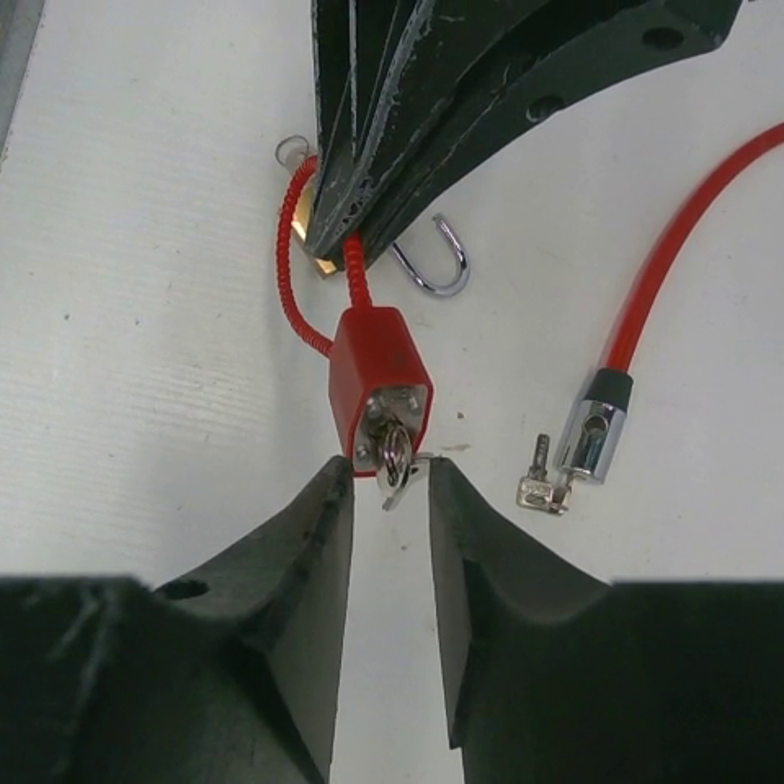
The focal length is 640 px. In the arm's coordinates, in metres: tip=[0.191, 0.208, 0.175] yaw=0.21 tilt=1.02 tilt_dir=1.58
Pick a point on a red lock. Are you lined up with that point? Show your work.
Red lock: pixel (379, 376)
Spot straight below the gripper: (391, 471)
Offset right in the image ≈ -0.005 m
Offset up in the image ≈ 0.021 m
Image right, in the arm's axes = (cos(yaw), sin(yaw)) = (cos(0.21), sin(0.21)) = (0.978, 0.208)
Image up, in the arm's axes = (-sin(yaw), cos(yaw)) = (-0.208, 0.978)
Move = offset right × image right + offset up × image up = -0.005 × (0.978, 0.208) + 0.021 × (-0.208, 0.978) = (-0.009, 0.019) m
New position = tip + move = (0.191, 0.208) + (-0.009, 0.019) = (0.182, 0.227) m
Distance to move = √((-0.009)² + 0.019²) = 0.021 m
Lined up (within 0.02 m)? 0.021 ≥ 0.02, so no
